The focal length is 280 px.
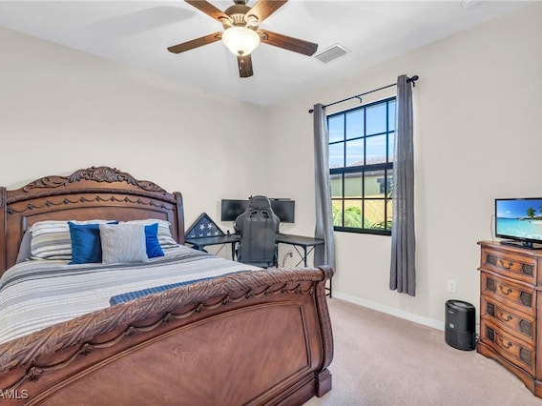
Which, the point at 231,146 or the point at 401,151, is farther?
the point at 231,146

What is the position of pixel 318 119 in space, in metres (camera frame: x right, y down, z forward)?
(0.63, -1.11, 3.76)

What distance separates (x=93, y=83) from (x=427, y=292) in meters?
4.18

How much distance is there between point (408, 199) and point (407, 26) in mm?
1611

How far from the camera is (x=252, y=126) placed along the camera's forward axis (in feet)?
15.1

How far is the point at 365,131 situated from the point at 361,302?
210cm

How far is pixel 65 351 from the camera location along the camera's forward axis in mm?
888

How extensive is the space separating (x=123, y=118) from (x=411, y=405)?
148 inches

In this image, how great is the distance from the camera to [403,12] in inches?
94.9

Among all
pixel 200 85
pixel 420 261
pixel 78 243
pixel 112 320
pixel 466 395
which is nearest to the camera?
pixel 112 320

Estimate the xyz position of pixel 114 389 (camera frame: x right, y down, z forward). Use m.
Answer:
(-0.55, 0.66, 1.00)

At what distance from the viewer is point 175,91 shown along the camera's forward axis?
3.72m

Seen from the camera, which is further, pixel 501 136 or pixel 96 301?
pixel 501 136

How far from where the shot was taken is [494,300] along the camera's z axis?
7.27 feet

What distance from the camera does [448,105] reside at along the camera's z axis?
108 inches

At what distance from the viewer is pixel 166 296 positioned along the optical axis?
1086 millimetres

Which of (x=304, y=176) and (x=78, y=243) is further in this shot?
(x=304, y=176)

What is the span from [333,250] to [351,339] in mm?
1237

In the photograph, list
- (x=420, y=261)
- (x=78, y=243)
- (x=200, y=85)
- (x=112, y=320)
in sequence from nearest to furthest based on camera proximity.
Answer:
(x=112, y=320)
(x=78, y=243)
(x=420, y=261)
(x=200, y=85)

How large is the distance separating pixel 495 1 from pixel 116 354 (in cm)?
343

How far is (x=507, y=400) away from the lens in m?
1.78

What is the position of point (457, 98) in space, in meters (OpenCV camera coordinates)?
(1.76, -0.99, 2.70)

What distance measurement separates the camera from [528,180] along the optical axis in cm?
231
